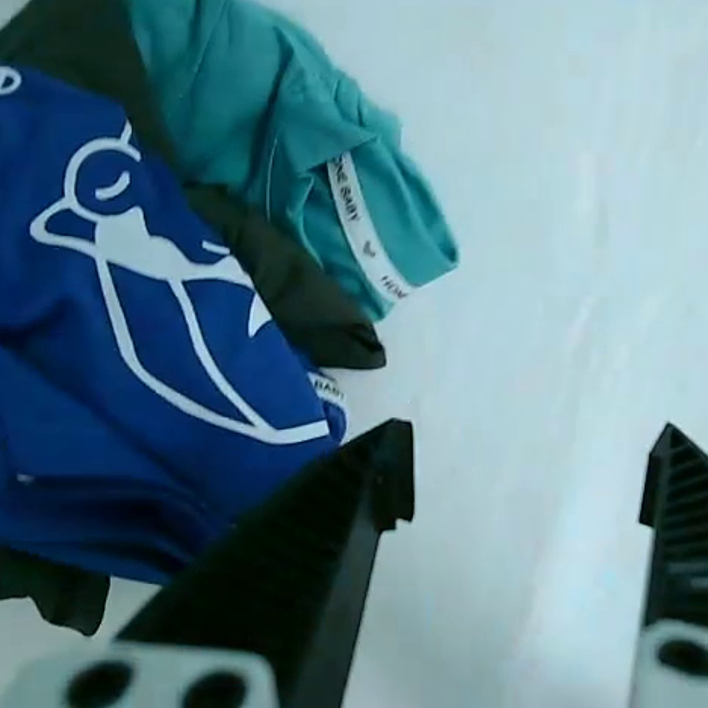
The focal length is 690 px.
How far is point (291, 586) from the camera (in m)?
0.09
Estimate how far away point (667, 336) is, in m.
0.24
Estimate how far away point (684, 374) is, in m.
0.24
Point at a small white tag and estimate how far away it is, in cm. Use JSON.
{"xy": [363, 239], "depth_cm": 22.4}
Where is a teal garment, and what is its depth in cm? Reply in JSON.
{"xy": [262, 117], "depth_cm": 22.4}
